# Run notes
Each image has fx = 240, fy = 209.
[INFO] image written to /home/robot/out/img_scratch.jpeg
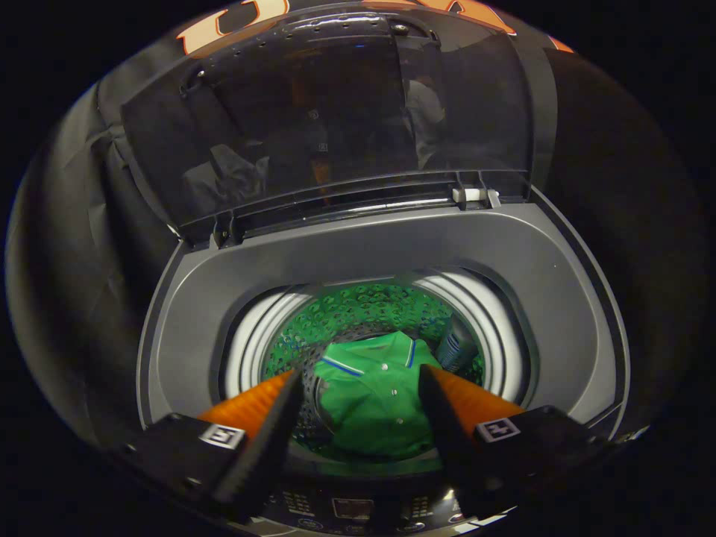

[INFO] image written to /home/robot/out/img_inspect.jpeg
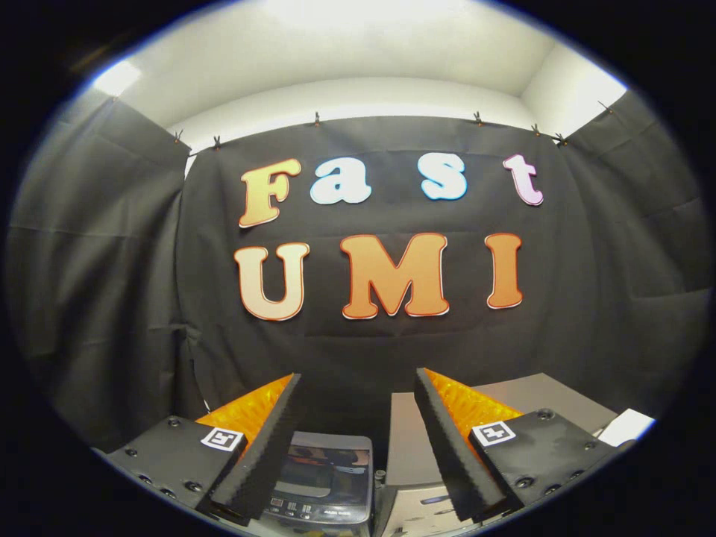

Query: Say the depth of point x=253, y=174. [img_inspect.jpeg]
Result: 1015 mm.
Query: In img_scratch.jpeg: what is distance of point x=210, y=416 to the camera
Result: 72 mm.
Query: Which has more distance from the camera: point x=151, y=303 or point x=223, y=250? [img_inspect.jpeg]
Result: Point x=223, y=250.
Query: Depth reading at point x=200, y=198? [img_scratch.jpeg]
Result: 218 mm.
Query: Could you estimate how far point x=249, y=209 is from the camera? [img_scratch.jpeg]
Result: 235 mm.
